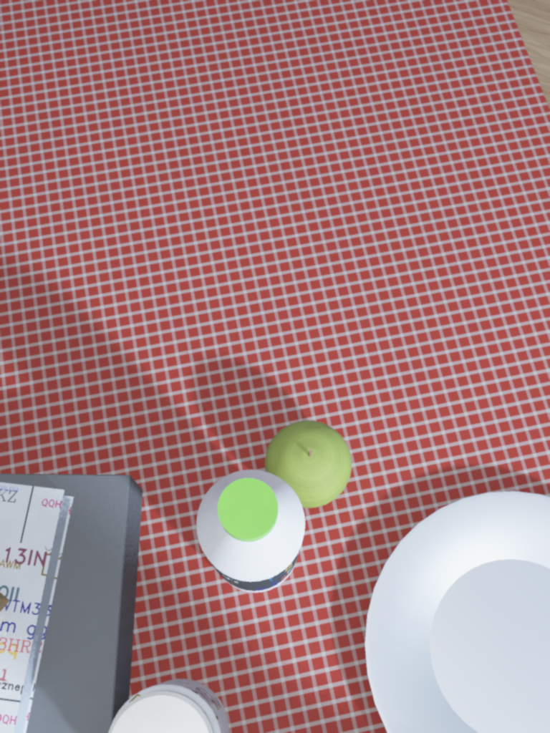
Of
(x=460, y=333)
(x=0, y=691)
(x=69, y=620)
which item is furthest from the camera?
(x=460, y=333)

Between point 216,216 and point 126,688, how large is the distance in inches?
14.03

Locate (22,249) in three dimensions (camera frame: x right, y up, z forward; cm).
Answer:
(-20.1, 9.3, 62.7)

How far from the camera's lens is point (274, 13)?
2.315ft

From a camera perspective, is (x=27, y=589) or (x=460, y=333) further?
(x=460, y=333)

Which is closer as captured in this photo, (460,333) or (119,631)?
(119,631)

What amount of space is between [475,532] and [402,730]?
0.450ft

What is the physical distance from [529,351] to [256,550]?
29.7 centimetres

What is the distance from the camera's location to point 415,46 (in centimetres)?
69.4

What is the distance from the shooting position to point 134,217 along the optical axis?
0.637 m

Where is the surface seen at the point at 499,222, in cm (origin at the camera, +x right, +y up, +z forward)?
(18.1, 11.6, 63.6)

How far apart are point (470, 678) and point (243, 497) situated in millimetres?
238

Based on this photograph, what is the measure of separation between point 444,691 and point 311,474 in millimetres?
166

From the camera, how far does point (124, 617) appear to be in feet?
1.638

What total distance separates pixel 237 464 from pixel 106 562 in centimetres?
12.1

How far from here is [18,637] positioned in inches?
17.89

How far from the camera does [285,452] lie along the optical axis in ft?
1.707

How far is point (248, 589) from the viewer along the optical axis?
51.3cm

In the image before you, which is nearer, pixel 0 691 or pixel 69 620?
pixel 0 691

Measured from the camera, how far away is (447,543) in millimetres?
540

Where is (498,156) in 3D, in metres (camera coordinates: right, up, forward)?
(0.186, 0.175, 0.657)

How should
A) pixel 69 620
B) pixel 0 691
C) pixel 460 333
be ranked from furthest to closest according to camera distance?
pixel 460 333
pixel 69 620
pixel 0 691

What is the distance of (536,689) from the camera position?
516 millimetres
